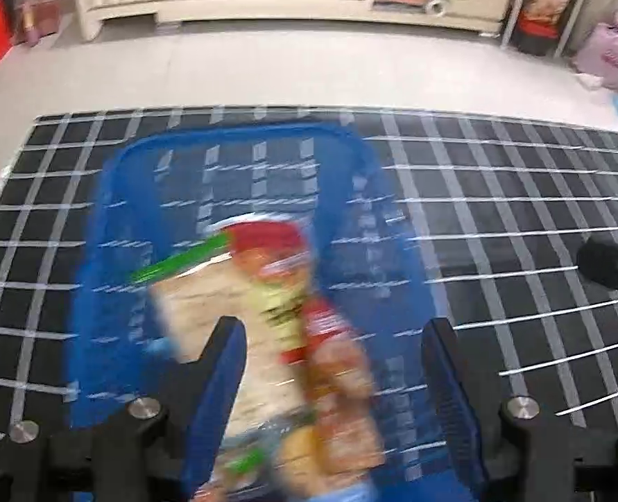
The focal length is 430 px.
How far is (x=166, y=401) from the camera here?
8.2cm

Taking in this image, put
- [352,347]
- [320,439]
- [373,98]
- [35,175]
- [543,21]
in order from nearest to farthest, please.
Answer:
[320,439]
[352,347]
[35,175]
[373,98]
[543,21]

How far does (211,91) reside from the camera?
1.22 meters

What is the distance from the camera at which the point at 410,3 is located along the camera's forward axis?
57.00 inches

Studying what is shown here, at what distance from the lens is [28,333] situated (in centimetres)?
30.6

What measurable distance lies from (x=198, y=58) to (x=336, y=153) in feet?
4.13

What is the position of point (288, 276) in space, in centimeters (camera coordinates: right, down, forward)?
(-1.4, 1.8, 29.8)

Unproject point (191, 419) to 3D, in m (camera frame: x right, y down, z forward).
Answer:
(-0.024, 0.034, 0.078)

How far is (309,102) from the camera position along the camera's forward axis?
1211 mm

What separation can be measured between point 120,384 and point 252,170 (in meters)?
0.17

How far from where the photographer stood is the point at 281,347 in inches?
10.39

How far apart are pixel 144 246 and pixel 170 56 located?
128.6cm

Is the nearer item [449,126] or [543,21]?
[449,126]

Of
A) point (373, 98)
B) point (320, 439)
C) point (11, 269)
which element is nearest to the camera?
point (320, 439)

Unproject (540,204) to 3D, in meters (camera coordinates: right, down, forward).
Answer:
(0.260, -0.049, 0.427)

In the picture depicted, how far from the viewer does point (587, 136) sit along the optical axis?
0.51 meters

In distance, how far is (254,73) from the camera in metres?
1.28

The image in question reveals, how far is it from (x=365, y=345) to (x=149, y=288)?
0.478 feet

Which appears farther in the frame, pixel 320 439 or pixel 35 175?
pixel 35 175

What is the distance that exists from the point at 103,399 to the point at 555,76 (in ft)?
6.18

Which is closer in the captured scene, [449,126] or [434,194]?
[434,194]

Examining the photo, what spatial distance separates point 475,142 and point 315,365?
1.177 feet

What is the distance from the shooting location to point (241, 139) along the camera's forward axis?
0.27 metres
